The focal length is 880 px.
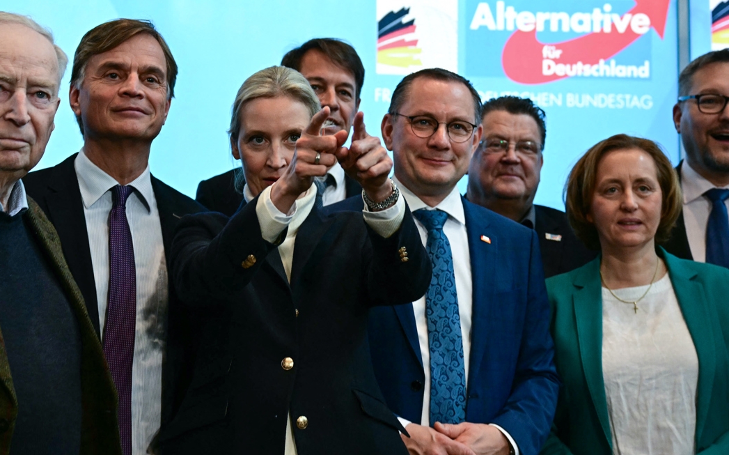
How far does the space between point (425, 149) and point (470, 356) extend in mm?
613

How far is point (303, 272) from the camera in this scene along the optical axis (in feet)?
6.64

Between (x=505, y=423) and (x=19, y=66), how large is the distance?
1.50 meters

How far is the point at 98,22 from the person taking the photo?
4.62 metres

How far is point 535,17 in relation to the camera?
4.94 meters

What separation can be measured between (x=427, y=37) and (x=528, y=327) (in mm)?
2647

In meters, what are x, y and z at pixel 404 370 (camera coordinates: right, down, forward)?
(0.11, 0.39, 2.39)

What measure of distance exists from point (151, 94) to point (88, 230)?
0.45 meters

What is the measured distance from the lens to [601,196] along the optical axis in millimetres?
2886

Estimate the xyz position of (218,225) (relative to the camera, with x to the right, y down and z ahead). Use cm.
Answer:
(-37, -1, 222)

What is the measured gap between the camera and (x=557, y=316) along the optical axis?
111 inches

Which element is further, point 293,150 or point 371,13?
point 371,13

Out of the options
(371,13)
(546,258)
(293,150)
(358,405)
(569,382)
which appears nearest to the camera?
(358,405)

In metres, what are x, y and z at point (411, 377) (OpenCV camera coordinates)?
(0.13, 0.41, 2.38)

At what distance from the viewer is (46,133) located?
1954 millimetres

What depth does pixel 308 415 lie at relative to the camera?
74.3 inches

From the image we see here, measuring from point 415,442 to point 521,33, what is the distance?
3.21 meters

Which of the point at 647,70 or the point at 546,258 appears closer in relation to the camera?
the point at 546,258

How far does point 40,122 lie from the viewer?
1.92 metres

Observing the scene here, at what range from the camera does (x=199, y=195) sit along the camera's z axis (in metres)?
3.26

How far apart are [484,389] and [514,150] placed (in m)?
1.43

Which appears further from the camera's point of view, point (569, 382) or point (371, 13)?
point (371, 13)

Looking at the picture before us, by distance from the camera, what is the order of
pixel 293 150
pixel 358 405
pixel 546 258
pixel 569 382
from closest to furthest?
pixel 358 405, pixel 293 150, pixel 569 382, pixel 546 258
